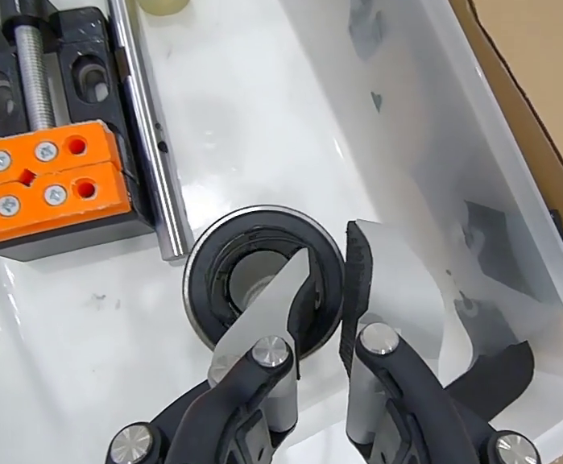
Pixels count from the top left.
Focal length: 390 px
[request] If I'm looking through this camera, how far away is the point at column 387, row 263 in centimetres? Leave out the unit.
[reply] 10.4
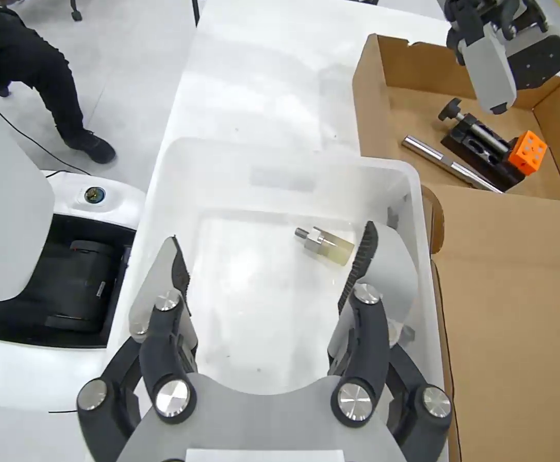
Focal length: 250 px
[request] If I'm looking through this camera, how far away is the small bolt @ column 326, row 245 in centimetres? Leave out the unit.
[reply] 25.6
